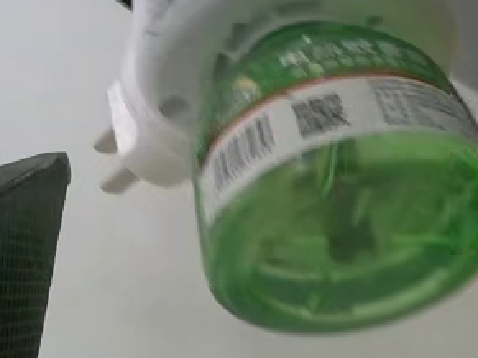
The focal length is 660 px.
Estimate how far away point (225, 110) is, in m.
0.104
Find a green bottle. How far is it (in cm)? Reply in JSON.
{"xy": [322, 160], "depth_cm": 8.9}
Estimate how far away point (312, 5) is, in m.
0.115
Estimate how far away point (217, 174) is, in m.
0.097
